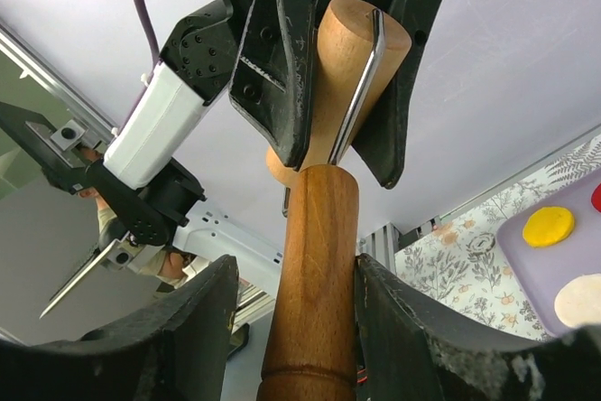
Relative to the jaws, the side-to-side position of the wooden roller at pixel column 345, row 33 is 0.020 m to the right.
The forward offset of the wooden roller at pixel column 345, row 33 from the gripper's fingertips along the tool axis is 0.077 m.
The lateral shift required before the jaws line up with the darker brown wooden handle at pixel column 305, row 396 is 0.003 m to the right.
